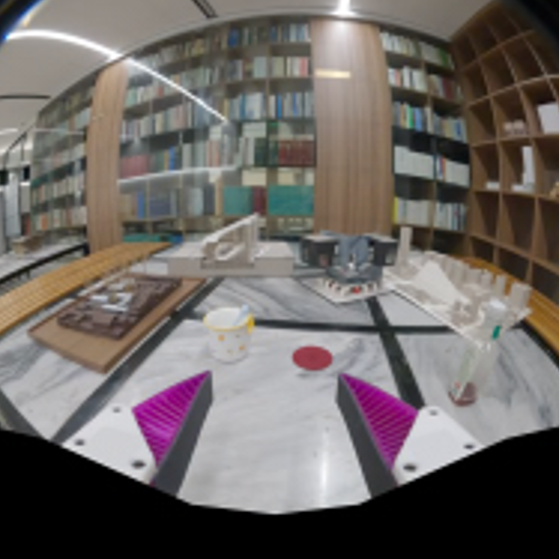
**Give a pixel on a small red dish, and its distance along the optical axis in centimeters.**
315,360, 56.2 cm

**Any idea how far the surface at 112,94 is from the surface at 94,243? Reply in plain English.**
Straight-line distance, the surface at 112,94 to the surface at 94,243: 207.1 cm.

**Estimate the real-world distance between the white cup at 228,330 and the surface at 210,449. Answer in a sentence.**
The white cup at 228,330 and the surface at 210,449 are 24.8 cm apart.

